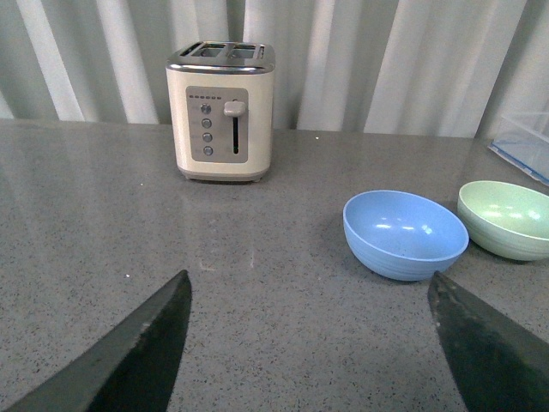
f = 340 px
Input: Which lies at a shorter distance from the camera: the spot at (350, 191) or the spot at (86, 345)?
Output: spot at (86, 345)
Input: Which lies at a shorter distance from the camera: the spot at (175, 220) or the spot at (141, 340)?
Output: spot at (141, 340)
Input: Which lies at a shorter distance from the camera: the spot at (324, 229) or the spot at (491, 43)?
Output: spot at (324, 229)
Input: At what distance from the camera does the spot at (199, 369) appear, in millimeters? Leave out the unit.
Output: 276
